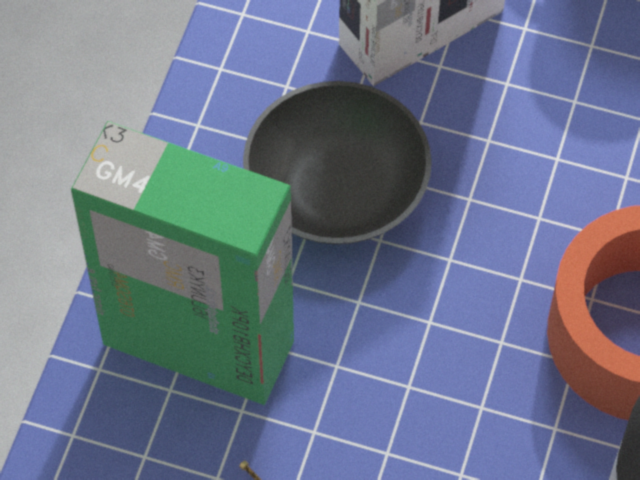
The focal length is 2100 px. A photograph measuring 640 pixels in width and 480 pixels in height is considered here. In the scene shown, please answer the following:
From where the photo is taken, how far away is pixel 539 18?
1219 mm

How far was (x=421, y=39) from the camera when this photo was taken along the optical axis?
1186mm

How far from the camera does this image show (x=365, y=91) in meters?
1.163

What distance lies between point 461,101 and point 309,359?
183 mm

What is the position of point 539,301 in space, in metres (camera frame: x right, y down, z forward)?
(0.118, 0.033, 1.131)

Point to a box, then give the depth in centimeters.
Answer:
(188, 260), 98.7 centimeters

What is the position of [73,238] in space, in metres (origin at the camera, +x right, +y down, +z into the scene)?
(-0.246, -0.002, 2.093)

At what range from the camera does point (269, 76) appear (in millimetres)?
1200

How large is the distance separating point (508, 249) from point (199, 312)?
20.1 centimetres

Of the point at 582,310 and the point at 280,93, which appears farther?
the point at 280,93

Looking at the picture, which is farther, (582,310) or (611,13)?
(611,13)

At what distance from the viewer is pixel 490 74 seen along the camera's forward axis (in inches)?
47.27

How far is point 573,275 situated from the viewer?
108.4 cm

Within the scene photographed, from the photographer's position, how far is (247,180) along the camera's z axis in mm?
973

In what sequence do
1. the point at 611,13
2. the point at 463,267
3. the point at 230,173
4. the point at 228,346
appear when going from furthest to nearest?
the point at 611,13, the point at 463,267, the point at 228,346, the point at 230,173

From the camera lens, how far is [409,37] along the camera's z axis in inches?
46.30

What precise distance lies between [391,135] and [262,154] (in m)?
0.073

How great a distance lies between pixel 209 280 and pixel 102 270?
0.222ft
